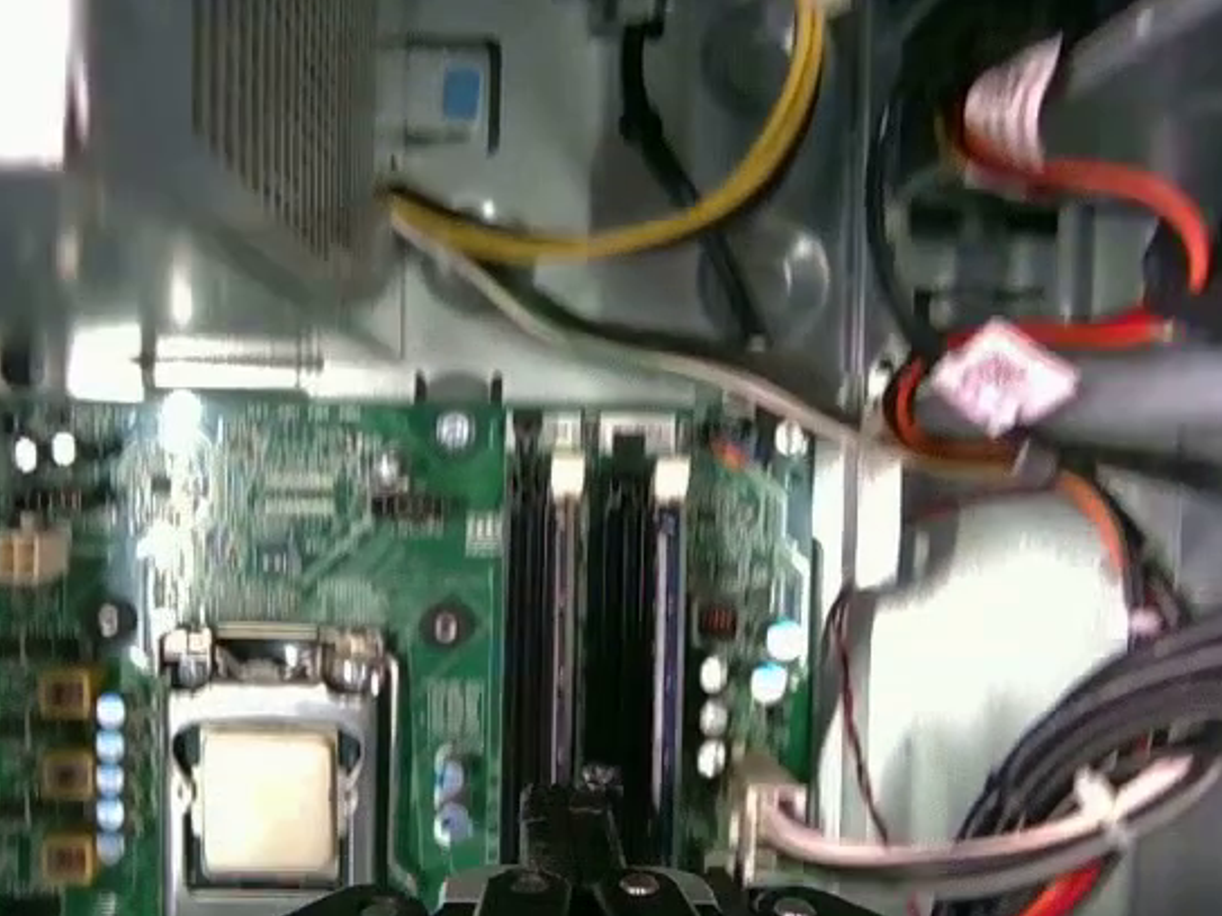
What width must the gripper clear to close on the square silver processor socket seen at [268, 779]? 3.1 cm.
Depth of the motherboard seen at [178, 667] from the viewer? 19.5 cm.
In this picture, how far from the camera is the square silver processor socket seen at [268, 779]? 19.3 cm.
